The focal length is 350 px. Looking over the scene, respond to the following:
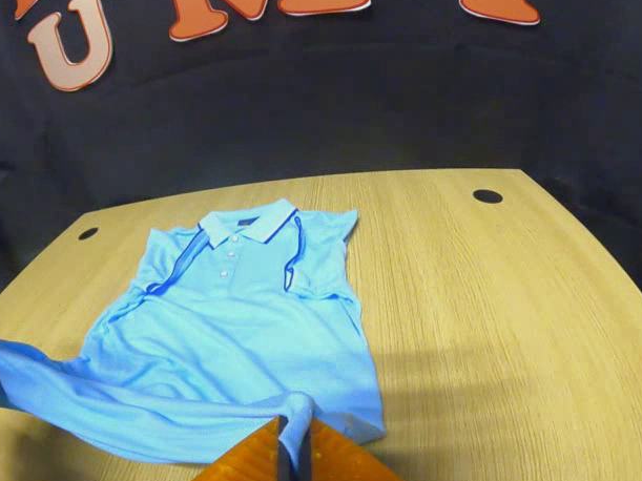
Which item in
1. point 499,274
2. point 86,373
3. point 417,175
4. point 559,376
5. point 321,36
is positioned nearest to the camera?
point 559,376

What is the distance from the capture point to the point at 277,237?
1.502 feet

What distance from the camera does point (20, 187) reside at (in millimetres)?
619

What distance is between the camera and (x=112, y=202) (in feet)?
2.446

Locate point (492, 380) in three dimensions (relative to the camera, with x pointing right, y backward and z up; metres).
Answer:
(0.145, -0.232, -0.124)

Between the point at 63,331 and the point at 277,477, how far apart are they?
1.365ft

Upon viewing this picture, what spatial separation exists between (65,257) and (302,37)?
631mm

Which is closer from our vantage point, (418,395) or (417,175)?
(418,395)

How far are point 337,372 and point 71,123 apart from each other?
2.629 ft

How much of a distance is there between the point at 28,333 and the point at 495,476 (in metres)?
0.579

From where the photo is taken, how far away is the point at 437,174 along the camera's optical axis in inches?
24.43

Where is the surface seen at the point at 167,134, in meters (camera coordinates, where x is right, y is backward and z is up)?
(-0.302, -0.611, 0.253)

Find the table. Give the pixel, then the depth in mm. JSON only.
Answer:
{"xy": [517, 333], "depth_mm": 269}

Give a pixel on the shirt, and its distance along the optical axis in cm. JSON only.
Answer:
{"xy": [233, 333], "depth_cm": 30.6}

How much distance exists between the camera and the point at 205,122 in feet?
1.940

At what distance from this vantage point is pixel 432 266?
1.235ft

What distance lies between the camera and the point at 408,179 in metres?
0.611

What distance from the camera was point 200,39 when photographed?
46.4 centimetres

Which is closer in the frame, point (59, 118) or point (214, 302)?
point (214, 302)
